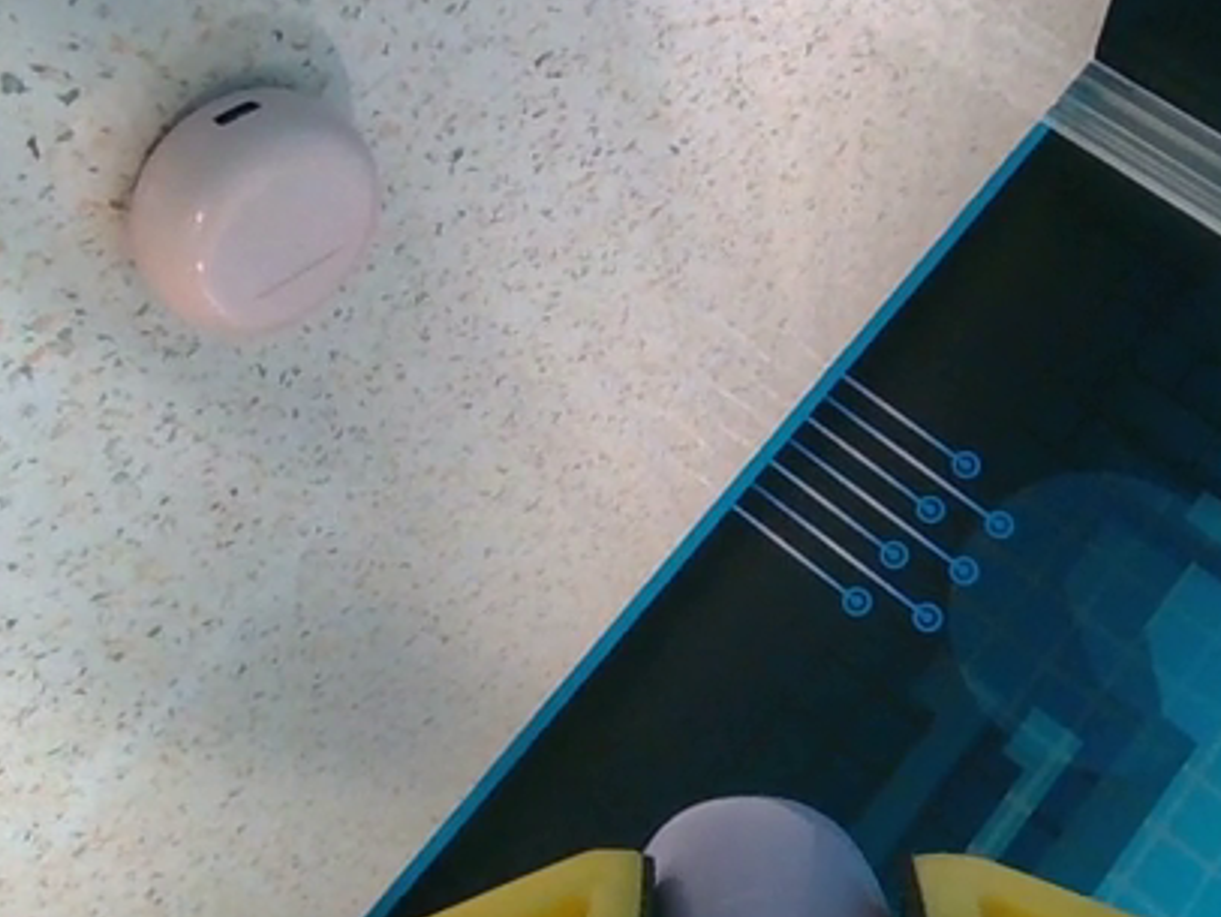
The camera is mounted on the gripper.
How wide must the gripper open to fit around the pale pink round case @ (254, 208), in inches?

1.9in

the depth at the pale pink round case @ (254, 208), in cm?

I'd estimate 21.0cm.

